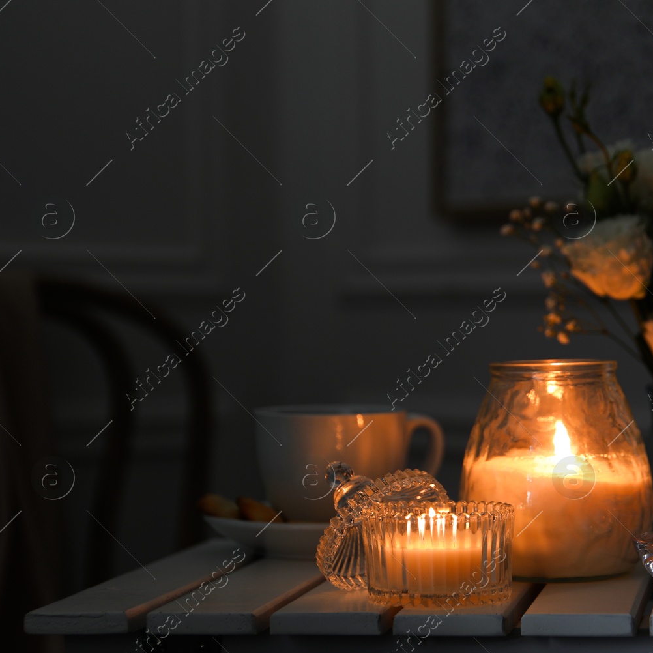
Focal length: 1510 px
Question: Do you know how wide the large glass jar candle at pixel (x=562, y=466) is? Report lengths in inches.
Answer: approximately 4.6 in

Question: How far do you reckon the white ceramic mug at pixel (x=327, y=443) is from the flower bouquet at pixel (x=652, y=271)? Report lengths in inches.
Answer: approximately 10.3 in

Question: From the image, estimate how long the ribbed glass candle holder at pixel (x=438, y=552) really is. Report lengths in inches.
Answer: approximately 3.3 in

